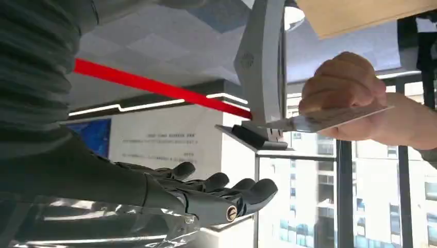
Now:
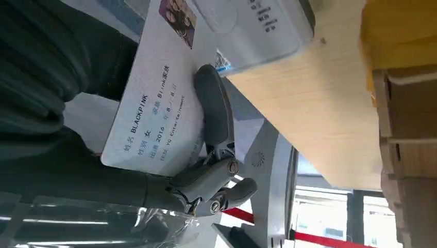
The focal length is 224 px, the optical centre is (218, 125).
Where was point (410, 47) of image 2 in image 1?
out of view
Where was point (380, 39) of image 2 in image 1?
out of view
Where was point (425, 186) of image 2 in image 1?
out of view
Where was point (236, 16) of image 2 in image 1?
out of view
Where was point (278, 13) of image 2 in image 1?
out of view
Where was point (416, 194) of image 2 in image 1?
out of view
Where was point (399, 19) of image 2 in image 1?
out of view
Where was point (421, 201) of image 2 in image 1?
out of view
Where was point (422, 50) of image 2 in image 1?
out of view
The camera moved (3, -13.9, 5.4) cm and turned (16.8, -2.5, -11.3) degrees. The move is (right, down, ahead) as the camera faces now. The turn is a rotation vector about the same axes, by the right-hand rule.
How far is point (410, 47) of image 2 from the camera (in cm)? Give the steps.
In image 1: out of view, so can't triangulate
Depth by eye ≈ 8.2 cm
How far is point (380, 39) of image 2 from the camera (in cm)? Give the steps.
In image 1: out of view, so can't triangulate
Depth by eye ≈ 9.1 cm
